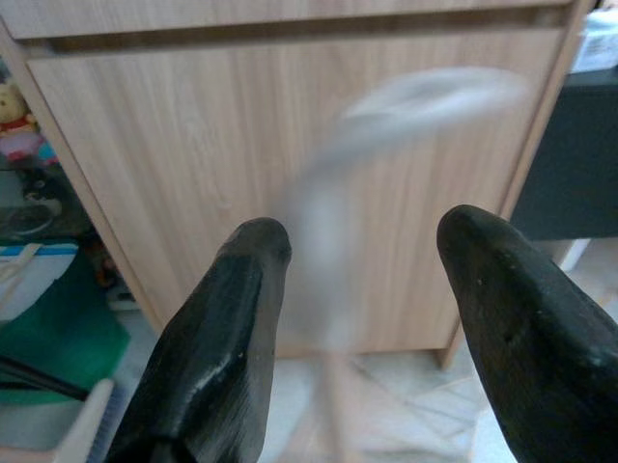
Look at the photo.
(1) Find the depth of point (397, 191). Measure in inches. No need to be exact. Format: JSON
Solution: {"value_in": 20}
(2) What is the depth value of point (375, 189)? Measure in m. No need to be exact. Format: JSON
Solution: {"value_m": 0.51}
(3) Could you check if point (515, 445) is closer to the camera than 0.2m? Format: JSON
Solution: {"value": true}
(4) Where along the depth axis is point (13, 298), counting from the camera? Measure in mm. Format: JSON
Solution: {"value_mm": 739}
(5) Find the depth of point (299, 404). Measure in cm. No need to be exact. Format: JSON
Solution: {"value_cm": 78}
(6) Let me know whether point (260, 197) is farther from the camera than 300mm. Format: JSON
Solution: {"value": true}
